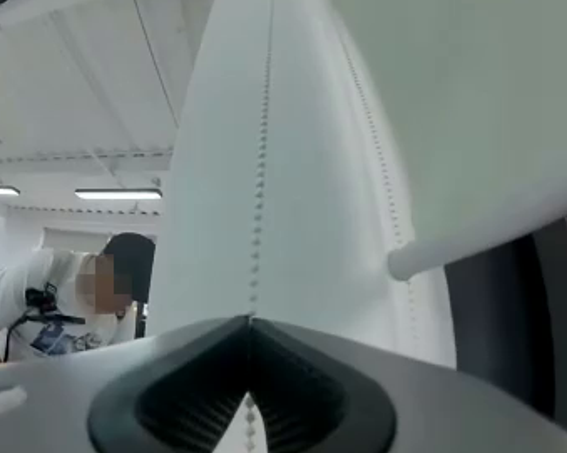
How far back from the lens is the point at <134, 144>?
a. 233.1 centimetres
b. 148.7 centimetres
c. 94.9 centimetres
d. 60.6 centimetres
a. 233.1 centimetres
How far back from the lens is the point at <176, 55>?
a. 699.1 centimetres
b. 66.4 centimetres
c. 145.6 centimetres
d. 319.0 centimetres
c. 145.6 centimetres
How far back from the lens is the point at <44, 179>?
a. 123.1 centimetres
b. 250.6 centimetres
b. 250.6 centimetres
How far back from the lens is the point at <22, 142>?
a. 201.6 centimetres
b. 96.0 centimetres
a. 201.6 centimetres
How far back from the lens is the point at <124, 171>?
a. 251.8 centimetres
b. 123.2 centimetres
a. 251.8 centimetres
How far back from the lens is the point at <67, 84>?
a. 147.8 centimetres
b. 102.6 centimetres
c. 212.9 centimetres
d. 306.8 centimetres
a. 147.8 centimetres
